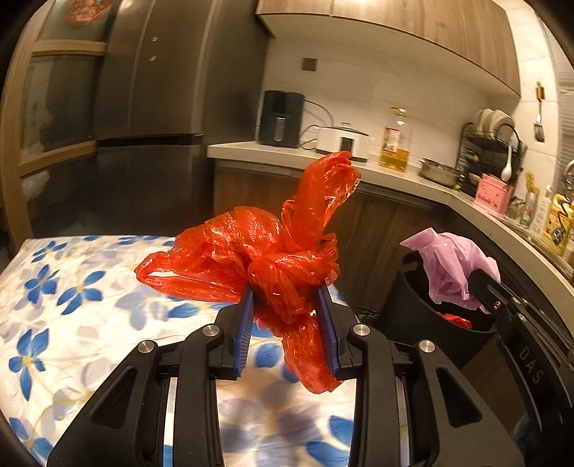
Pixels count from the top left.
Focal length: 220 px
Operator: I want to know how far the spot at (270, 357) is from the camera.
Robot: approximately 223 mm
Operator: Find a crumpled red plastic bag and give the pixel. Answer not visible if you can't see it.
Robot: (258, 252)
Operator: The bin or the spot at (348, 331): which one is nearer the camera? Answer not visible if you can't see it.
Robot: the spot at (348, 331)
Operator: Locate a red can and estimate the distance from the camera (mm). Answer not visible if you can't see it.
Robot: not visible
